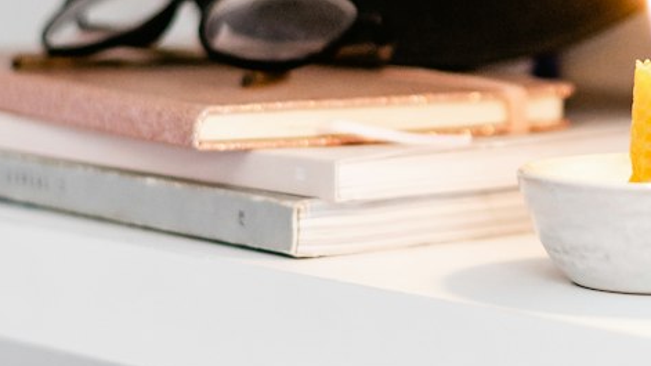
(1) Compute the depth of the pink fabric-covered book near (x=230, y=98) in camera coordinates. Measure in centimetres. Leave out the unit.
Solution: 95.3
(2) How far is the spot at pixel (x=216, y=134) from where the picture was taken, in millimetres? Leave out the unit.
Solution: 924
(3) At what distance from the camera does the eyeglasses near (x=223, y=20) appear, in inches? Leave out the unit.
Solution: 40.0
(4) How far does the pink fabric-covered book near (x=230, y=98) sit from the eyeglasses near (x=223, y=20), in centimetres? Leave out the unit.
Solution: 6.9
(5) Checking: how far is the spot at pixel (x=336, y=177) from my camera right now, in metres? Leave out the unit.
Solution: 0.906
